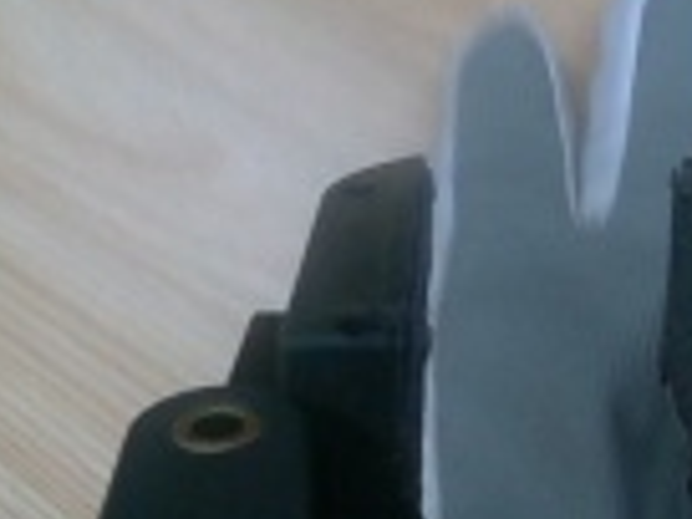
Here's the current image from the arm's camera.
| the pink-and-grey glove at (562, 460) observed depth | 15.3 cm |
| pixel (272, 109) camera range | 22.7 cm |
| larger camera distance pixel (597, 455) or pixel (394, 150) | pixel (394, 150) |
